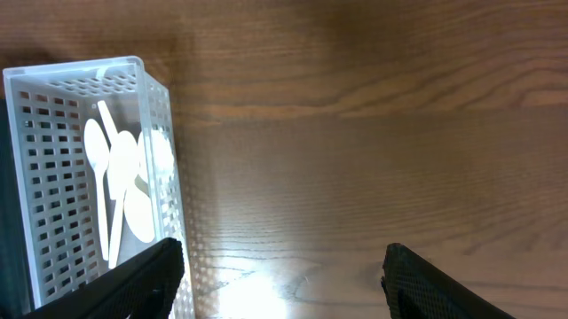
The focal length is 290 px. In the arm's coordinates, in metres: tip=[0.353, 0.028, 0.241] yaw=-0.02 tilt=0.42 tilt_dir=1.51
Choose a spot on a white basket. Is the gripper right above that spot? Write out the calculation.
White basket: at (56, 91)
Where the gripper would land: (278, 186)
Offset right in the picture ≈ -0.232 m
Offset up in the picture ≈ 0.101 m
Picture right, in the arm's axes = (cos(yaw), sin(yaw)) = (cos(-0.02), sin(-0.02)) = (1.000, -0.020)
Picture up, in the arm's axes = (-sin(yaw), cos(yaw)) = (0.020, 1.000)
Move = offset right * picture right + offset up * picture up = -0.232 * (1.000, -0.020) + 0.101 * (0.020, 1.000) = (-0.230, 0.106) m
New position = tip + move = (0.353, 0.028) + (-0.230, 0.106) = (0.123, 0.134) m
Distance to move = sqrt((-0.230)^2 + 0.106^2) = 0.253 m
Lined up (within 0.02 m)? 0.253 >= 0.02, so no
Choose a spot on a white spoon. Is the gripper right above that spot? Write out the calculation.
White spoon: at (95, 142)
Where the gripper would land: (278, 186)
Offset right in the picture ≈ -0.211 m
Offset up in the picture ≈ 0.050 m
Picture right, in the arm's axes = (cos(yaw), sin(yaw)) = (cos(-0.02), sin(-0.02)) = (1.000, -0.020)
Picture up, in the arm's axes = (-sin(yaw), cos(yaw)) = (0.020, 1.000)
Move = offset right * picture right + offset up * picture up = -0.211 * (1.000, -0.020) + 0.050 * (0.020, 1.000) = (-0.210, 0.054) m
New position = tip + move = (0.353, 0.028) + (-0.210, 0.054) = (0.143, 0.082) m
Distance to move = sqrt((-0.210)^2 + 0.054^2) = 0.217 m
Lined up (within 0.02 m)? 0.217 >= 0.02, so no
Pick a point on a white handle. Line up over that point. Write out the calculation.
White handle: at (117, 217)
Where the gripper would land: (278, 186)
Offset right in the picture ≈ -0.189 m
Offset up in the picture ≈ -0.038 m
Picture right, in the arm's axes = (cos(yaw), sin(yaw)) = (cos(-0.02), sin(-0.02)) = (1.000, -0.020)
Picture up, in the arm's axes = (-sin(yaw), cos(yaw)) = (0.020, 1.000)
Move = offset right * picture right + offset up * picture up = -0.189 * (1.000, -0.020) + (-0.038) * (0.020, 1.000) = (-0.190, -0.034) m
New position = tip + move = (0.353, 0.028) + (-0.190, -0.034) = (0.163, -0.006) m
Distance to move = sqrt((-0.190)^2 + (-0.034)^2) = 0.193 m
Already lined up (within 0.02 m)? 0.193 >= 0.02, so no
